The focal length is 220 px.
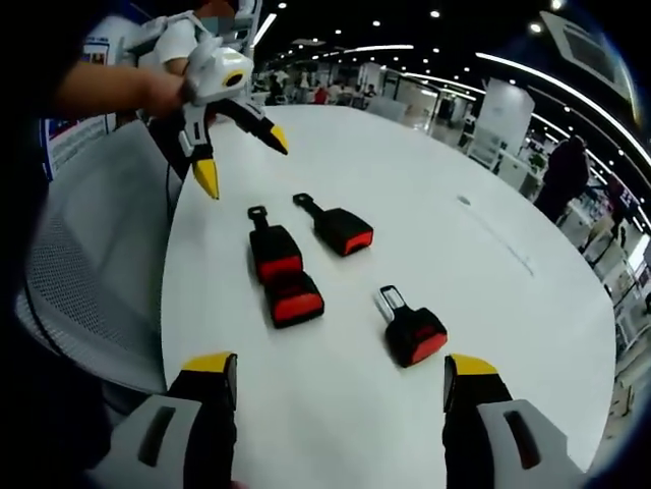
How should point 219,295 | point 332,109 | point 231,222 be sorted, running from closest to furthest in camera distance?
1. point 219,295
2. point 231,222
3. point 332,109

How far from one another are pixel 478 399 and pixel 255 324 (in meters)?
0.193

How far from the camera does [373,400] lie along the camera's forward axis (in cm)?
15.3

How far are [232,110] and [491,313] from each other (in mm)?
452

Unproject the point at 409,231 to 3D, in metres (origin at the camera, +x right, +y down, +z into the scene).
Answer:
(0.124, -0.033, 0.331)

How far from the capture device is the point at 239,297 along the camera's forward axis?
21.4 cm

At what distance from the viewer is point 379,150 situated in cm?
64.4

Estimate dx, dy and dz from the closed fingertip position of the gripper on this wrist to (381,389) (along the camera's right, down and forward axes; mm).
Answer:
(40, 60, 36)

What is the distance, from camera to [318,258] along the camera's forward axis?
26.9cm

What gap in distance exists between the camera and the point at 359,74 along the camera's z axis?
4153 millimetres

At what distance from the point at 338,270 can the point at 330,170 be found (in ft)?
0.969

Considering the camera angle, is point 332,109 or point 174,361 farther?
point 332,109

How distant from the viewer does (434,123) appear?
4289 mm

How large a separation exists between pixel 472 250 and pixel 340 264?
242mm

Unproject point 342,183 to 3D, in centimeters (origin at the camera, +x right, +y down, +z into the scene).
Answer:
(2.1, -13.9, 42.4)

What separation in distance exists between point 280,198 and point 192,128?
0.641 ft

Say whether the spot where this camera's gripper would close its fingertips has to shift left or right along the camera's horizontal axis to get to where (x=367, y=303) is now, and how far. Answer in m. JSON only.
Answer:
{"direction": "right", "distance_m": 0.035}

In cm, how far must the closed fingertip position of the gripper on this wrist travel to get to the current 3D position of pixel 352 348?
7.2

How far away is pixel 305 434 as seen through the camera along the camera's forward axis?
127mm

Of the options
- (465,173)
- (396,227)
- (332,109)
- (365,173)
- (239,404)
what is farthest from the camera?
(332,109)

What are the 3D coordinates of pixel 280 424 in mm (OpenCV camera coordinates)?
(-42, 140, 131)

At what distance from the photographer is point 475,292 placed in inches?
9.92

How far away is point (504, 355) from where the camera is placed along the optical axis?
0.182 m

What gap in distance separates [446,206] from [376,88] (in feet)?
19.226

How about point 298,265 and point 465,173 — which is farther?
point 465,173

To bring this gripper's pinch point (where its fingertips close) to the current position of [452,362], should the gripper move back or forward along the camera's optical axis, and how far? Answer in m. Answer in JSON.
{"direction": "back", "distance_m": 0.030}
